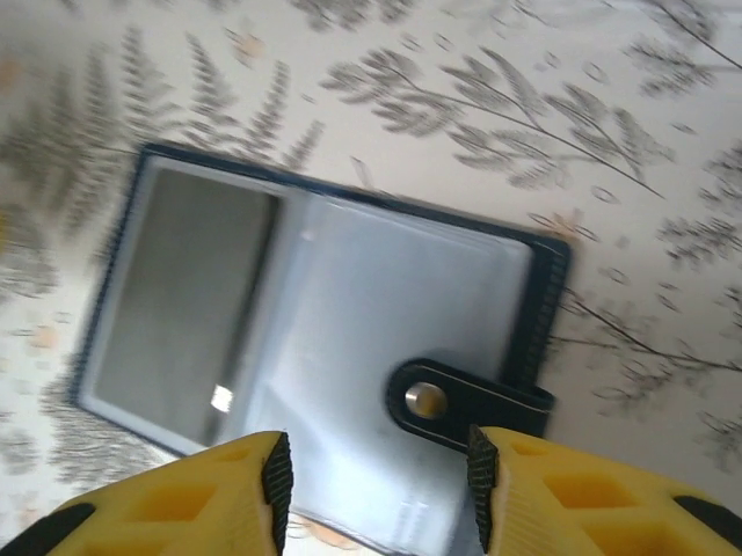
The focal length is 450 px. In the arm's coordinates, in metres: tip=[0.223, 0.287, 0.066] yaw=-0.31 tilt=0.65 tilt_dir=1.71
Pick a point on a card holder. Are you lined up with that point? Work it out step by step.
Card holder: at (274, 300)
Going straight down, the gripper lands at: (419, 420)
Error right in the picture ~ -0.051 m
Error up in the picture ~ 0.036 m
Picture right, in the arm's axes = (cos(yaw), sin(yaw)) = (cos(-0.31), sin(-0.31)) = (0.952, -0.305)
Picture up, in the arm's axes = (-sin(yaw), cos(yaw)) = (0.305, 0.952)
Move = error right * picture right + error up * picture up = -0.051 * (0.952, -0.305) + 0.036 * (0.305, 0.952) = (-0.038, 0.050) m
Target = tip + move = (0.223, 0.287) + (-0.038, 0.050) = (0.185, 0.337) m
Length of the move = sqrt((-0.038)**2 + 0.050**2) = 0.063 m
Lined up (within 0.02 m)? 0.063 >= 0.02, so no
